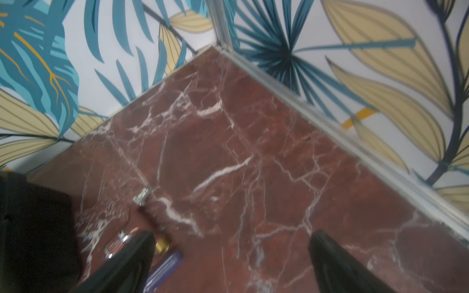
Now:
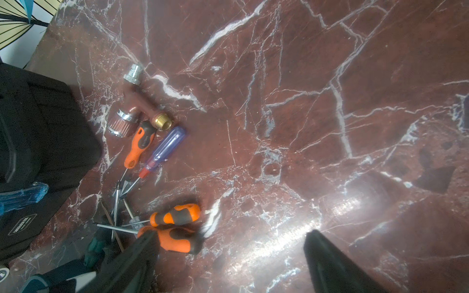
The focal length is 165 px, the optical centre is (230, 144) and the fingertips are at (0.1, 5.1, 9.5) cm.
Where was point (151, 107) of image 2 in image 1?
[152, 228]
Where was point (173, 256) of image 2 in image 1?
out of view
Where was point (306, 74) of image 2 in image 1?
[284, 212]
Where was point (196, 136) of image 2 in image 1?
[191, 262]
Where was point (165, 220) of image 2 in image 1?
out of view
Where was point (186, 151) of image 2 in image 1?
[180, 278]
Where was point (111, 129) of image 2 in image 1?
[107, 251]
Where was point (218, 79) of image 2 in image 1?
[215, 208]
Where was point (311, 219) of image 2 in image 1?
out of view
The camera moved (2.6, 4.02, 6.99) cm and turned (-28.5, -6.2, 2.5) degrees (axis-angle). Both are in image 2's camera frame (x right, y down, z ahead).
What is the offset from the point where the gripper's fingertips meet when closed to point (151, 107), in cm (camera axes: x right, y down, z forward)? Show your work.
In image 1: (152, 228)
Lens distortion: small, but non-square pixels can throw off triangulation
Depth by eye ≈ 24.9 cm
Right of the camera ≈ -11.9 cm
Down from the camera ≈ -5.3 cm
From the fingertips = (right, down, depth) − fingertips = (-11.9, -5.3, 24.9) − (0.1, 5.1, 9.5) = (-12.0, -10.4, 15.4) cm
Between the fingers? no
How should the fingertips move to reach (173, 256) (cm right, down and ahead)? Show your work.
In image 1: out of view, so can't triangulate
Depth by eye ≈ 26.5 cm
Right of the camera ≈ -9.2 cm
Down from the camera ≈ 16.8 cm
From the fingertips = (right, down, depth) − fingertips = (-9.2, 16.8, 26.5) − (0.1, 5.1, 9.5) = (-9.3, 11.7, 17.0) cm
Between the fingers? no
